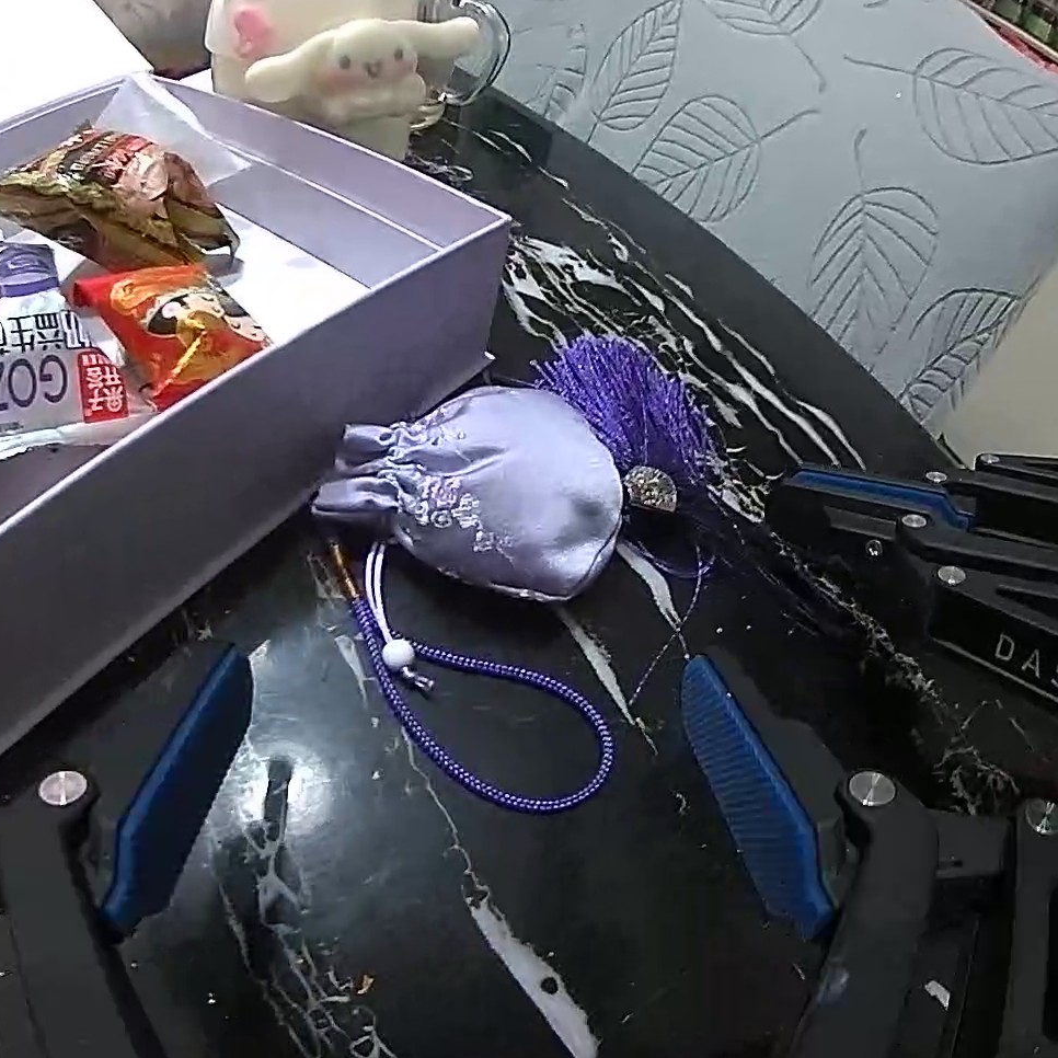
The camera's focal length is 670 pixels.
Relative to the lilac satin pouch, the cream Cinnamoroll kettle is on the left in the image.
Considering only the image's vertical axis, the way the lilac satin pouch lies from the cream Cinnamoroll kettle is down.
